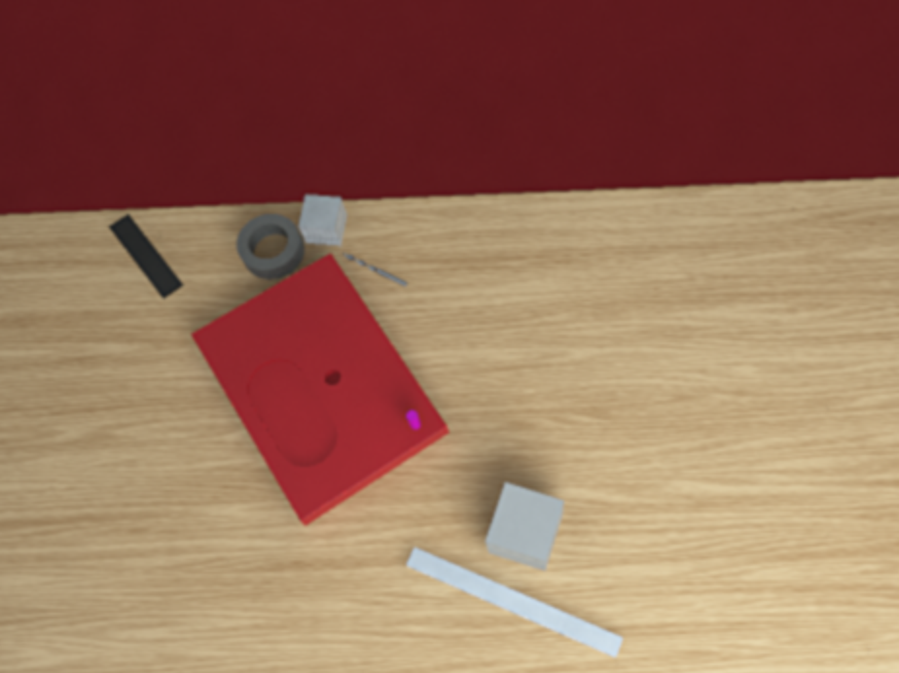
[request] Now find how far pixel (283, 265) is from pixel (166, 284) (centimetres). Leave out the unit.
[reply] 9.7
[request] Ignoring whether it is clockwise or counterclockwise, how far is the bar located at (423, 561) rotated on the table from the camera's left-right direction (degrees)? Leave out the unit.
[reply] 25
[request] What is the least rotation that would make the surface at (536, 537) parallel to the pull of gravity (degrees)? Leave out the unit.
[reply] 90
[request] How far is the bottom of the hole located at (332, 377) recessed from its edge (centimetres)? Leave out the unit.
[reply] 0.7
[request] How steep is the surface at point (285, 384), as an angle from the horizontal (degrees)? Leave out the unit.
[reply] 0
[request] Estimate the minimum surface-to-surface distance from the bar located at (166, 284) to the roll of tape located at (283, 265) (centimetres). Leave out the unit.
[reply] 5.0
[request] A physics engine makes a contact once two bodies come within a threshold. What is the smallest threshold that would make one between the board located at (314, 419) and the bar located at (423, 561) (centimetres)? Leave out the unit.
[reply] 5.9
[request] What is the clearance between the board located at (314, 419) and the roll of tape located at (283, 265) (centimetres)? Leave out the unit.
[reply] 1.1
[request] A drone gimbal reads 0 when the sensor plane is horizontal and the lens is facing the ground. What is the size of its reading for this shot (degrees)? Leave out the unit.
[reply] 23
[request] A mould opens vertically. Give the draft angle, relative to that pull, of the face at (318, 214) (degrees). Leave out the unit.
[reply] 90
